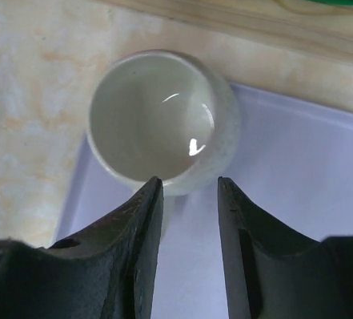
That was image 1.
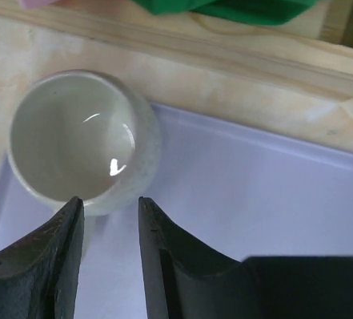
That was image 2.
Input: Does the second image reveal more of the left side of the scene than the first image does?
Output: no
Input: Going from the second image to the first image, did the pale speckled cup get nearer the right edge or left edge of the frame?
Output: right edge
